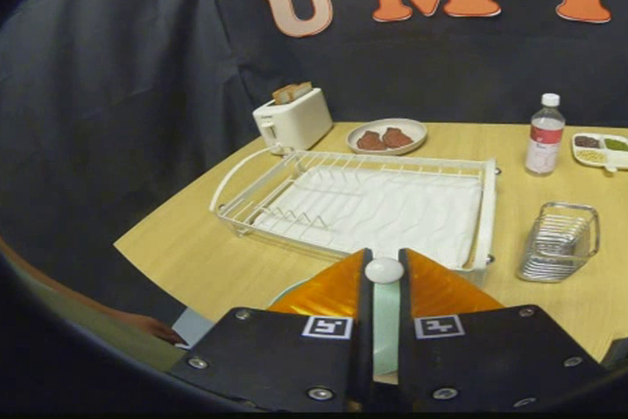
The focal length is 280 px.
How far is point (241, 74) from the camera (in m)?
0.960
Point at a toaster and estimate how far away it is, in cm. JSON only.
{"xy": [293, 122], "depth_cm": 65.1}
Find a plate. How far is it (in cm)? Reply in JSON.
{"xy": [411, 127], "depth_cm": 67.8}
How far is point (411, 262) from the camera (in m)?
0.122
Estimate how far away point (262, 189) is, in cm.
59.2
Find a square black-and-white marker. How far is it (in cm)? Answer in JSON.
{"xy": [324, 326], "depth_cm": 7.9}
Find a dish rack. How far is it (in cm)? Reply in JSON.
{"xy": [337, 202], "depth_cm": 51.0}
